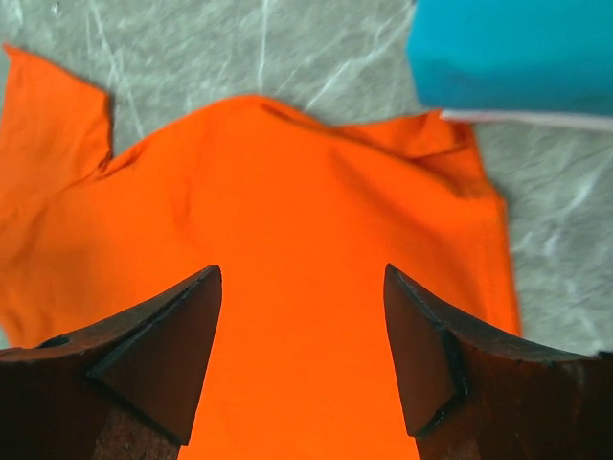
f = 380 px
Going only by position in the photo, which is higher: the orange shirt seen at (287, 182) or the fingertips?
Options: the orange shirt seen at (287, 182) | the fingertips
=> the orange shirt seen at (287, 182)
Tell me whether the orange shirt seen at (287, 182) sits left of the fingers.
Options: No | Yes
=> Yes
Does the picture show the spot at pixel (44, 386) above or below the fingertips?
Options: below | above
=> below
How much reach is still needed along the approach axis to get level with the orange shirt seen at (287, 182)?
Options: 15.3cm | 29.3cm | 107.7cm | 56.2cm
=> 15.3cm
